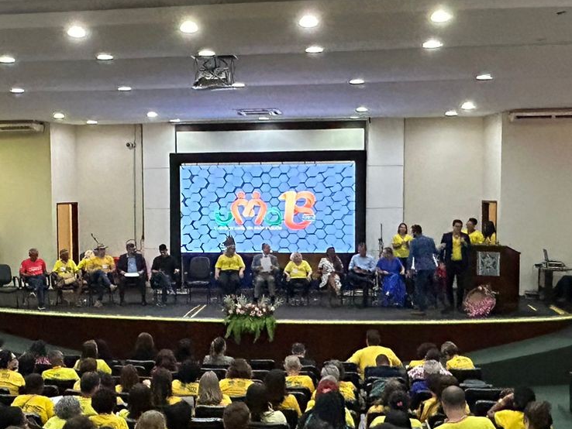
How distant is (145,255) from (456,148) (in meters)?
7.30

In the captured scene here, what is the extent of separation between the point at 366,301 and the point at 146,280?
13.9ft

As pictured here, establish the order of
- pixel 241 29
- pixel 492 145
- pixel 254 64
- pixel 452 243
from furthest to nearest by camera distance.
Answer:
1. pixel 492 145
2. pixel 452 243
3. pixel 254 64
4. pixel 241 29

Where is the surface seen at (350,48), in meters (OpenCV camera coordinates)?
(0.75, -1.97, 9.50)

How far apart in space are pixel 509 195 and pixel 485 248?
3.24 m

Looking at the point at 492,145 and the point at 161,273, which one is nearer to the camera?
the point at 161,273

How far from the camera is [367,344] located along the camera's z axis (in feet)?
33.5

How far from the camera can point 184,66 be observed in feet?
35.0

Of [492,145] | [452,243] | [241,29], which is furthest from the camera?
[492,145]

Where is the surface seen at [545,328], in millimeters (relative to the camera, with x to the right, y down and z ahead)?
(4019, 1797, 12650)

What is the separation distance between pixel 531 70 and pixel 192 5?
557cm

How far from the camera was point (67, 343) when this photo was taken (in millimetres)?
12862

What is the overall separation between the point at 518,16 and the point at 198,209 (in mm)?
10765

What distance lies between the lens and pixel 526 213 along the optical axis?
16146mm

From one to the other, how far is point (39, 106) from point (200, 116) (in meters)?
3.67

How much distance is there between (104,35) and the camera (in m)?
8.49

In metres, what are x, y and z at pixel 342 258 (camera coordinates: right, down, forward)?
(1.21, 0.96, 17.22)

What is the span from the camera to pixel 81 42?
8.84 m

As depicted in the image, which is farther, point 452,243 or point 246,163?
point 246,163

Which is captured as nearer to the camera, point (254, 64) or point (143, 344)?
point (143, 344)

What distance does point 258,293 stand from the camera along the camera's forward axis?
552 inches

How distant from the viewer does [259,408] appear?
5.64 meters

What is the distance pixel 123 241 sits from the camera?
59.4 feet
